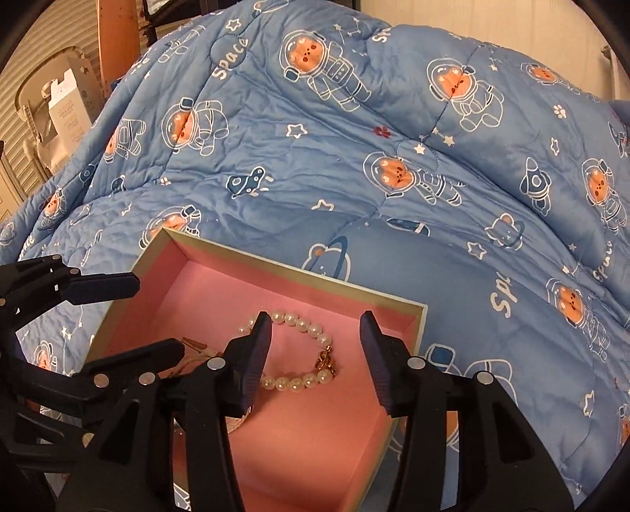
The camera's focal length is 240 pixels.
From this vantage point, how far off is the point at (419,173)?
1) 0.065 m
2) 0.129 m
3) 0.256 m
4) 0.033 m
3

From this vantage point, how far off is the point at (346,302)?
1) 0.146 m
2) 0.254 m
1

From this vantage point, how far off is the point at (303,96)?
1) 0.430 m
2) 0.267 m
2

